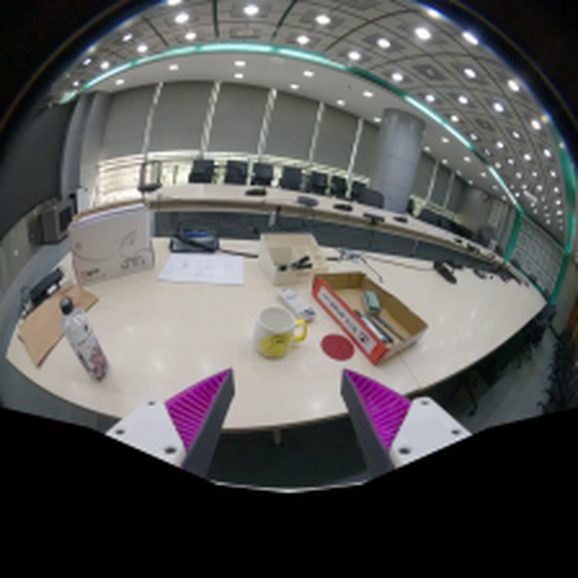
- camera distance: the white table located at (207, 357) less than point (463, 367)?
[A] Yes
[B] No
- A
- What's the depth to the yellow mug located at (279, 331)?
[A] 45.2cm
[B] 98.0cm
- A
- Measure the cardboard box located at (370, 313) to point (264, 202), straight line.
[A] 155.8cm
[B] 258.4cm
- A
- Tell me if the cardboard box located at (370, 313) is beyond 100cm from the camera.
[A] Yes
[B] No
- B
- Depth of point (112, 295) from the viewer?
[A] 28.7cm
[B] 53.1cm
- B
